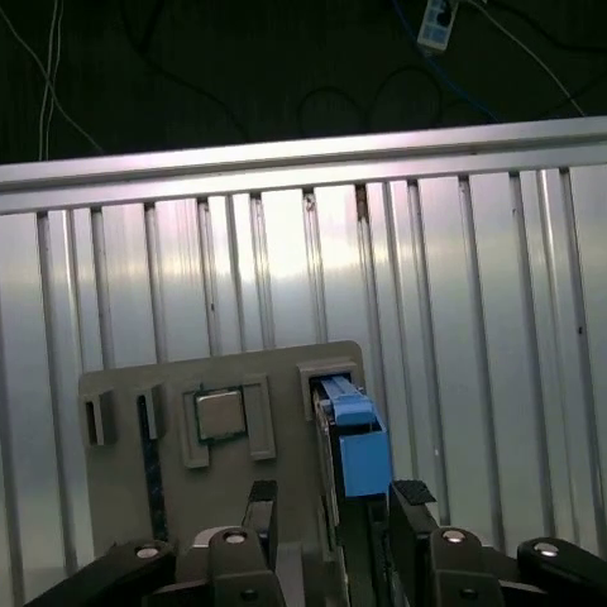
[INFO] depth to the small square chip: 14 inches.
